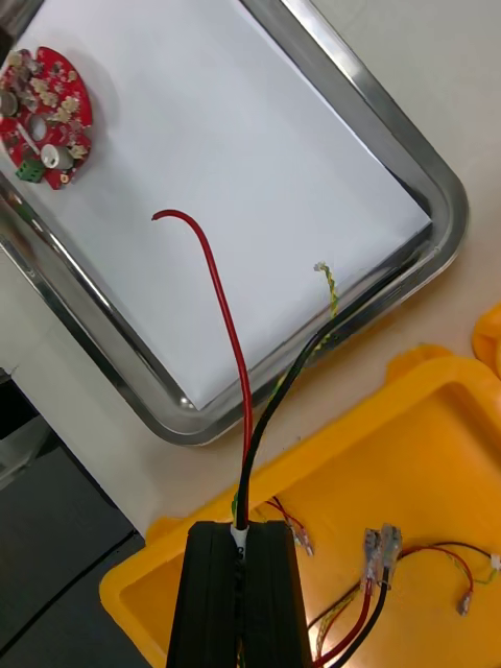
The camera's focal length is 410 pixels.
yellow plastic bin (x, y) - (418,438)
